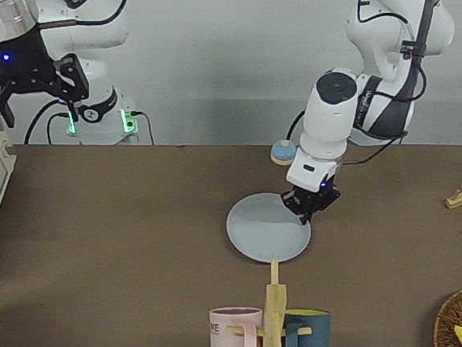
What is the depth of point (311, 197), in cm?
102.0
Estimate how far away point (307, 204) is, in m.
1.040
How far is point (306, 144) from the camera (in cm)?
90.9
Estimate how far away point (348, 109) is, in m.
0.832
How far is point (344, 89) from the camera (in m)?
0.827
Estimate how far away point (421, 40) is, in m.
0.854
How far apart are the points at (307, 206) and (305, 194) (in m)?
0.032
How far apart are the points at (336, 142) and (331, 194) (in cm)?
19.3
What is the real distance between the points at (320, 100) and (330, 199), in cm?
28.0
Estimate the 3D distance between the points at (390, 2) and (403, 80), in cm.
13.2
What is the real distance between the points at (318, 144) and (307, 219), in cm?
24.3
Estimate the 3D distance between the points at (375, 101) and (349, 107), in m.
0.080
